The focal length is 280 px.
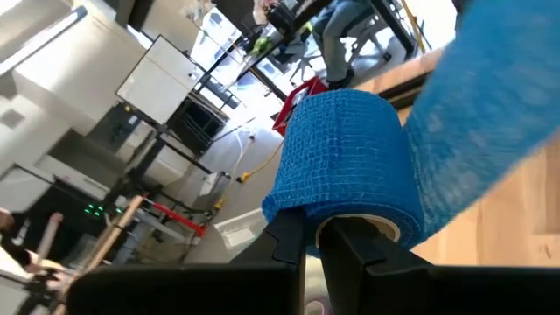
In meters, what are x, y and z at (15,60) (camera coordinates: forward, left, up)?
(2.757, 2.628, 0.980)

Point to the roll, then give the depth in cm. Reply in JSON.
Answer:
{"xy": [345, 162], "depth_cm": 8.9}

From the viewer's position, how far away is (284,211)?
0.088 metres

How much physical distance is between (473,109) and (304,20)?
2.095m

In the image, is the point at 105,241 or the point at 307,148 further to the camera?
the point at 105,241

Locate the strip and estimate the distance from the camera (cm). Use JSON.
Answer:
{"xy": [490, 104], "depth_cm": 8.8}

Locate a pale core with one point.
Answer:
(376,229)

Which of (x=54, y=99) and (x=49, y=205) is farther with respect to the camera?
(x=54, y=99)

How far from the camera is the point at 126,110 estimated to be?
301.9cm

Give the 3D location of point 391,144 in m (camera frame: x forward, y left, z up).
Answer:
(0.097, -0.038, 0.005)

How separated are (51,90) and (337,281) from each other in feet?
14.454

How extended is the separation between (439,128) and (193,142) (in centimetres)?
463.3

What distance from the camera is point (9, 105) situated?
329.8 centimetres

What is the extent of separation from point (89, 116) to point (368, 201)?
4325 millimetres

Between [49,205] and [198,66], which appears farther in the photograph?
[198,66]

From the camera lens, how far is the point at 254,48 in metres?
2.541

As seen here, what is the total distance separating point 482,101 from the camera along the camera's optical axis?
0.292ft

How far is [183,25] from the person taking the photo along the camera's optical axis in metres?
3.691

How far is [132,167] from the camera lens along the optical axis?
299.4 centimetres

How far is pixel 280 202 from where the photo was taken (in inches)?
3.51
